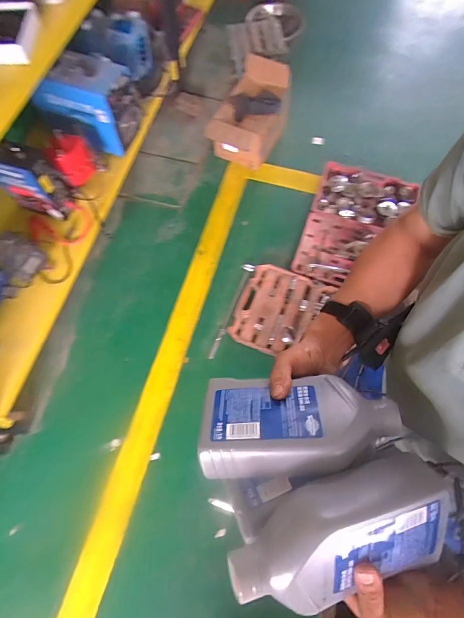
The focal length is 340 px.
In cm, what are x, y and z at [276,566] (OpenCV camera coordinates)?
(4.0, 23.3, 31.1)

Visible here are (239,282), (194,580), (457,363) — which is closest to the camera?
(457,363)

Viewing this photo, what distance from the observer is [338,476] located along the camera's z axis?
0.354 metres

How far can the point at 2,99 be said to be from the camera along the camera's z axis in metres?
1.017

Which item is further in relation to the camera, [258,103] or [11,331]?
[258,103]

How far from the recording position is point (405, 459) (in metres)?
0.373

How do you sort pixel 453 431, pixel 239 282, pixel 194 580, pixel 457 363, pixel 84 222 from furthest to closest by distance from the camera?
pixel 239 282 → pixel 84 222 → pixel 194 580 → pixel 453 431 → pixel 457 363

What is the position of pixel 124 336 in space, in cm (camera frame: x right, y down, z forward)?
(-48.6, 12.6, 155.3)

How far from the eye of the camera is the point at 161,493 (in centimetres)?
128.9

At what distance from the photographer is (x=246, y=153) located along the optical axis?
174.1 centimetres

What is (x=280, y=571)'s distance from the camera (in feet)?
1.024

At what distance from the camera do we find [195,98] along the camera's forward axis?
196.5cm

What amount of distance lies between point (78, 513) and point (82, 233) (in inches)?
45.14

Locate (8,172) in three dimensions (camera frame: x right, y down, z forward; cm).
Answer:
(-80.0, -48.9, 122.8)

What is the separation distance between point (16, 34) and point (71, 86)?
290mm

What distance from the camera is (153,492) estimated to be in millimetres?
1287

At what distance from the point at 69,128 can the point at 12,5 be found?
0.537 meters

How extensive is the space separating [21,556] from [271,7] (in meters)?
3.013

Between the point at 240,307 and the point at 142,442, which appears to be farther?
the point at 240,307

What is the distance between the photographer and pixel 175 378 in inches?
56.26

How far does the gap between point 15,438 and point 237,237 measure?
4.134ft

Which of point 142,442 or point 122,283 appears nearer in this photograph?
point 142,442

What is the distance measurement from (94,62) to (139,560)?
1.888m
